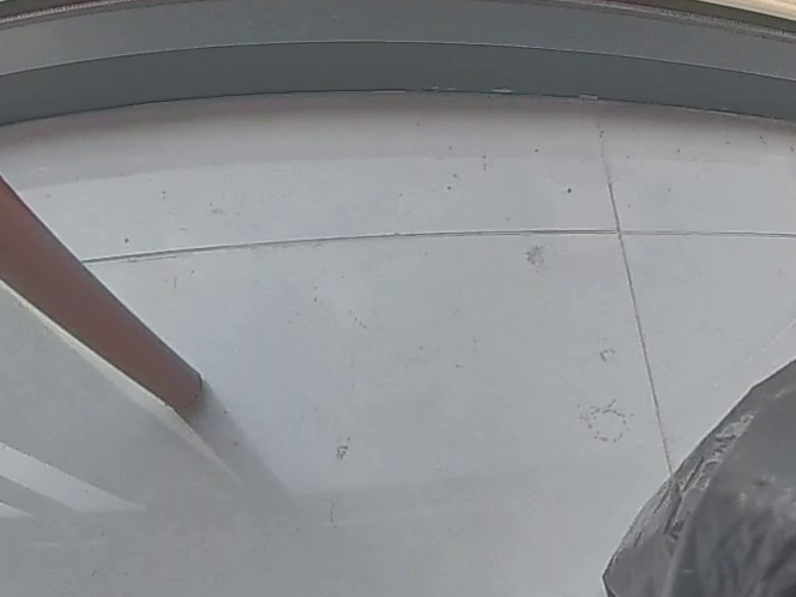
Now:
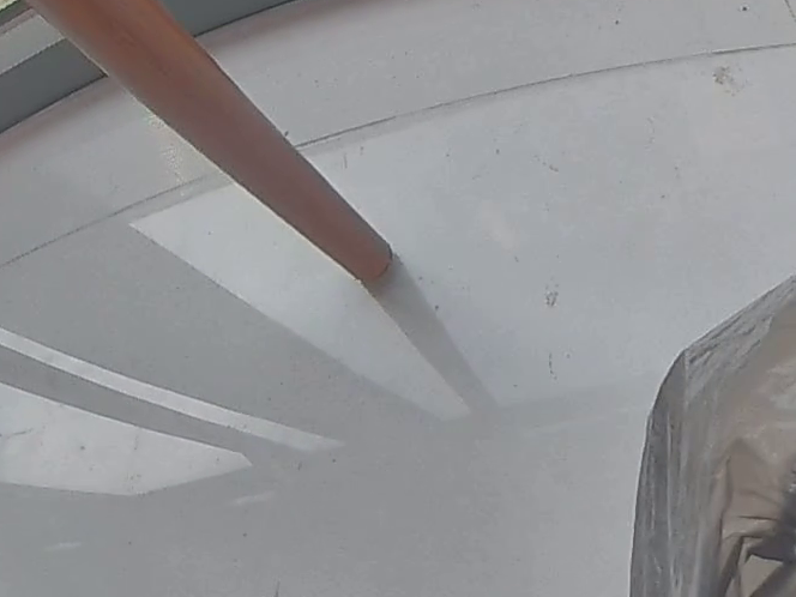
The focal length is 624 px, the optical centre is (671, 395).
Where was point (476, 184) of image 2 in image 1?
[292, 328]
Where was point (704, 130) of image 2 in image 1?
[508, 306]
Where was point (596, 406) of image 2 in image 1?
[370, 557]
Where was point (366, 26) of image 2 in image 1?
[222, 146]
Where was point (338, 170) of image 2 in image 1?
[164, 292]
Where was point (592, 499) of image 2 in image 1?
out of view
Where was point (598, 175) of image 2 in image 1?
[404, 338]
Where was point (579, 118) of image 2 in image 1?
[397, 278]
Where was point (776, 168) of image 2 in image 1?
[567, 351]
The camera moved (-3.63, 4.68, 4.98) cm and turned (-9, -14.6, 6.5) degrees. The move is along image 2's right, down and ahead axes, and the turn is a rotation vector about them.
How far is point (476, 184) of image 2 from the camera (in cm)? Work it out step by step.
Match in image 1: (292, 328)
Lens distortion: too large to triangulate
Depth ≈ 36.3 cm
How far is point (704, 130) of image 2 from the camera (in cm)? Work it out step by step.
Match in image 1: (508, 306)
Lens distortion: too large to triangulate
Depth ≈ 38.3 cm
